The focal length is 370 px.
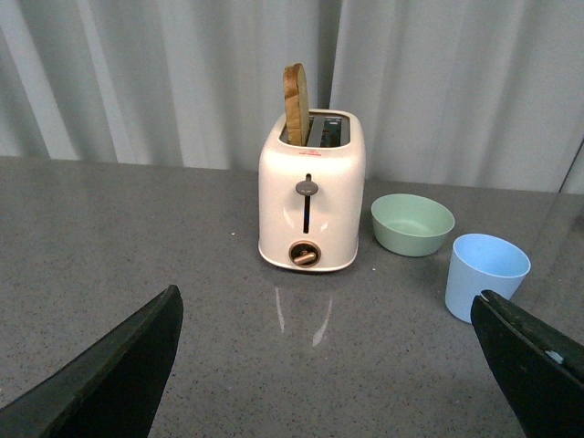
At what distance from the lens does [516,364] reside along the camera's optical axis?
8.3cm

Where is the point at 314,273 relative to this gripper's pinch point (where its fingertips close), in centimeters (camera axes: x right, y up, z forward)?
(2.1, -4.4, 38.1)

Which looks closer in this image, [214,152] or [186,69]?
[186,69]

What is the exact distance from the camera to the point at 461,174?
72.2 cm

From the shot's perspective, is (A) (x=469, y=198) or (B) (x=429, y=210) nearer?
(B) (x=429, y=210)

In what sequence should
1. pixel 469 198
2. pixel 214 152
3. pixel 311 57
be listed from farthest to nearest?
pixel 214 152, pixel 469 198, pixel 311 57

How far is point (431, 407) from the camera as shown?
324mm

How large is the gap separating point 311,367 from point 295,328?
54 mm

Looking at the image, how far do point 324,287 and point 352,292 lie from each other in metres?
0.036

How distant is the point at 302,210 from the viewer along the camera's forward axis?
16.34 inches

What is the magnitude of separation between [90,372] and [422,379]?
0.348 metres

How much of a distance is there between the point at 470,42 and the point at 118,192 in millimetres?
667

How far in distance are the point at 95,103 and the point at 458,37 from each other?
0.687 meters

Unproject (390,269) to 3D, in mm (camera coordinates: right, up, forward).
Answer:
(133, -62, 493)

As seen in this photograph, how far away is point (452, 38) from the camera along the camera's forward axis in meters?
0.588

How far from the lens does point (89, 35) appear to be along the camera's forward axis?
633mm

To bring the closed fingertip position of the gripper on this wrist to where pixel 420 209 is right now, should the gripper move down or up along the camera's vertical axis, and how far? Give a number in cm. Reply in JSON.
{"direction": "up", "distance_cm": 4.5}

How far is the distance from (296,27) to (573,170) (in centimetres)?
57.9

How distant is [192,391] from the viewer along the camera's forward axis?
336mm

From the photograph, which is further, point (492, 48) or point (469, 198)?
point (469, 198)

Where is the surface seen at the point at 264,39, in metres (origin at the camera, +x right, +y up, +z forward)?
(-0.047, 0.316, 0.620)

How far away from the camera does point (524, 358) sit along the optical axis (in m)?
0.081

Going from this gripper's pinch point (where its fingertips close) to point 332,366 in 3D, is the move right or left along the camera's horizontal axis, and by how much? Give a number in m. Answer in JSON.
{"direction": "right", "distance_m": 0.032}

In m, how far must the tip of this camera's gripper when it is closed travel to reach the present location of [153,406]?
0.050

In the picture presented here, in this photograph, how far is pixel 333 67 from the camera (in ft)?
2.070

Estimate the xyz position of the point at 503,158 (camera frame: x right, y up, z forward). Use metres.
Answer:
(0.405, 0.126, 0.691)

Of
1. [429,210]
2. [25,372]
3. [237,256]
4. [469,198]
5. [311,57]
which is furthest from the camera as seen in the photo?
[469,198]
